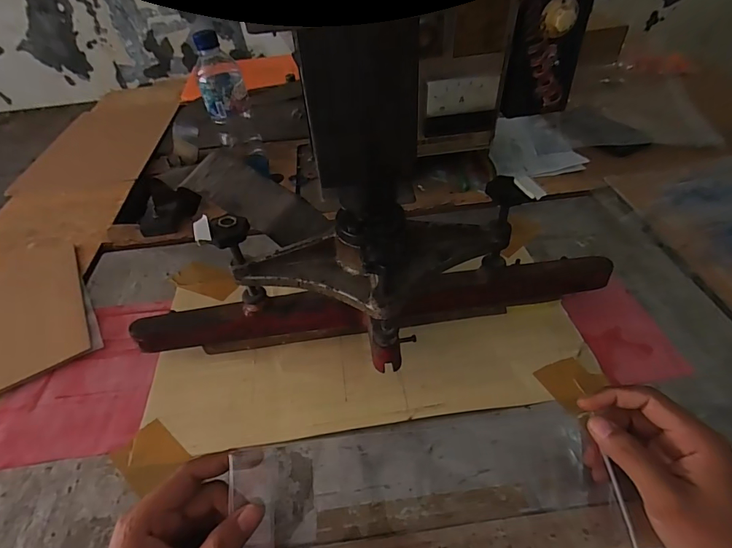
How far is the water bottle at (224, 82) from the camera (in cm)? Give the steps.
Edge pixels: (203, 29), (232, 117)
True size: about 13.5 cm
Apparent size = sqrt((232 - 203)^2 + (117 - 29)^2) = 93 px
Focal length: about 410 px
Distance = focal length * true size / apparent size = 410 * 13.5 / 93 = 59.5 cm
